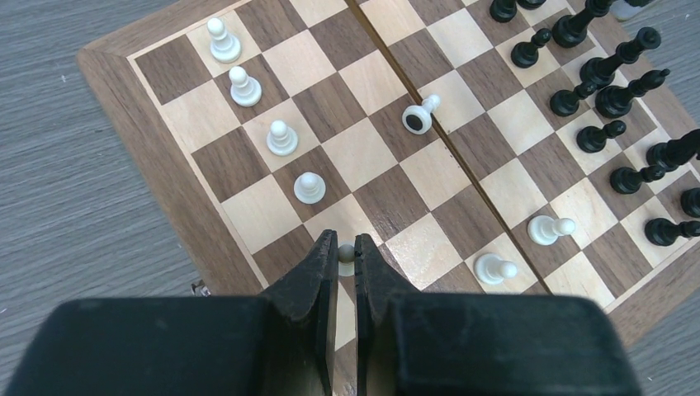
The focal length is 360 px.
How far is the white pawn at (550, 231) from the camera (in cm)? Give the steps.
Physical span: about 2.1 cm
Edge pixels: (527, 228), (571, 234)
Span in the image = sqrt((571 - 527)^2 + (234 - 228)^2) = 44 px
Depth = focal length * physical span / span in the image = 360 * 2.1 / 44 = 17.2 cm
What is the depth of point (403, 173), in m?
0.19
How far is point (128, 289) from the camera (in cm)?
19.1
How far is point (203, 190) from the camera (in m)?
0.18
